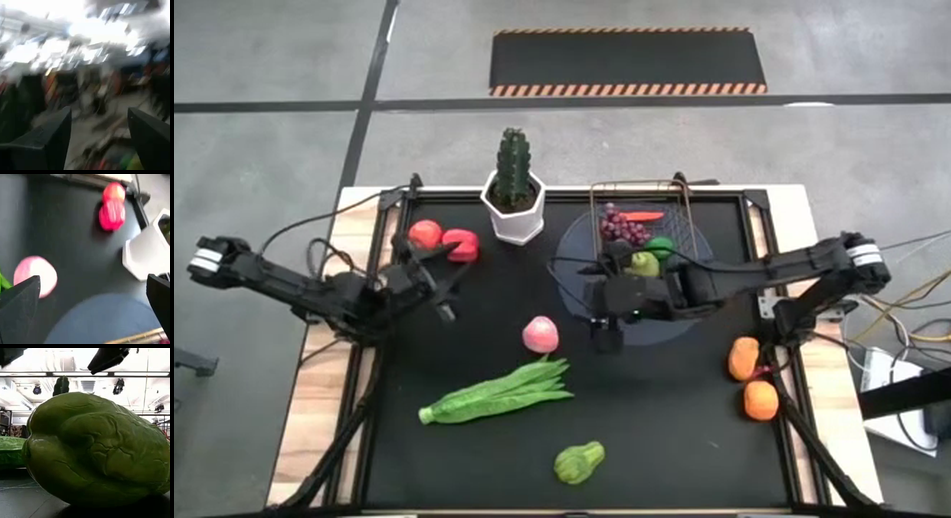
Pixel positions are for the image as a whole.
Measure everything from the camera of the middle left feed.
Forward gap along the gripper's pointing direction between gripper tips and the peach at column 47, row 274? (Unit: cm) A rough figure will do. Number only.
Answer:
15
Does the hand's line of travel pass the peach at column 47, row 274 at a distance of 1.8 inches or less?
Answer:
No.
